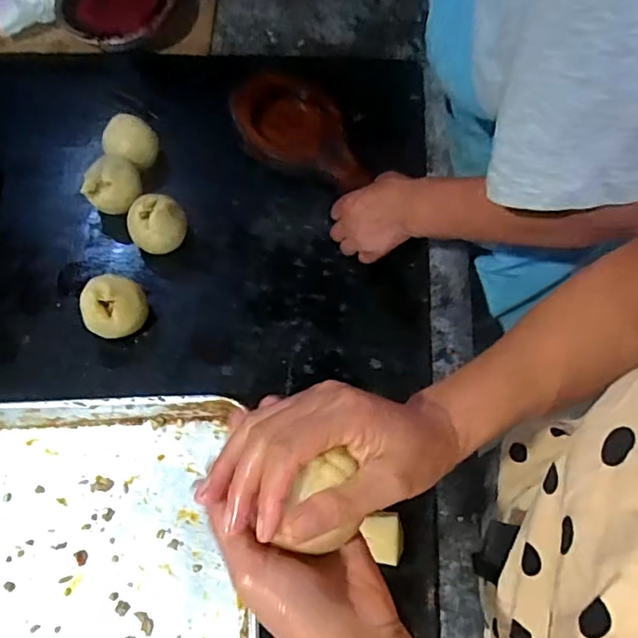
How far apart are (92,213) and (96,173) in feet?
0.210

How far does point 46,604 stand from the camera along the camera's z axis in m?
0.530

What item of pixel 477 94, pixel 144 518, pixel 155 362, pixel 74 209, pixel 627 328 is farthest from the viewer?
pixel 74 209

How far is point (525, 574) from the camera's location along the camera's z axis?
1.132 feet

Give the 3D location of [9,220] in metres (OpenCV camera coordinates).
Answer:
(-0.428, -0.135, 0.742)

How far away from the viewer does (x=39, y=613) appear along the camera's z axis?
1.725 feet

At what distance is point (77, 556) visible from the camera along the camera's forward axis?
55.1 cm

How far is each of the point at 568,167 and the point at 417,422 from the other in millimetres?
235

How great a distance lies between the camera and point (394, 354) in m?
0.673

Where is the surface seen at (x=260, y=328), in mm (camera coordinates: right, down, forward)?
(-73, 14, 680)

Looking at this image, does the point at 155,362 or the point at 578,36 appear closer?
the point at 578,36

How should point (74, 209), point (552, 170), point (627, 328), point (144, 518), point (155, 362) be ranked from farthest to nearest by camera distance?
1. point (74, 209)
2. point (155, 362)
3. point (144, 518)
4. point (552, 170)
5. point (627, 328)

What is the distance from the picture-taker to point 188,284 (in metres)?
0.699

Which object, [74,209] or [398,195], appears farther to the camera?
[74,209]

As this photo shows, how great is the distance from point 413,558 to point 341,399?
1.211 feet

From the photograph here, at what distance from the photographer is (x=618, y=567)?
24.2 cm

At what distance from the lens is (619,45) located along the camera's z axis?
0.351 m

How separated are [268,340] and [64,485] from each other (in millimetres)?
287

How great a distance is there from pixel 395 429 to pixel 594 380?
0.435 feet

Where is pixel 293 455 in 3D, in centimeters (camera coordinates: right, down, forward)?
(-1.3, 6.8, 27.2)

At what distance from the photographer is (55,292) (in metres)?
0.689

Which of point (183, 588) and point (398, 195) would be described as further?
point (398, 195)

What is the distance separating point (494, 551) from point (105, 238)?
1.928 feet
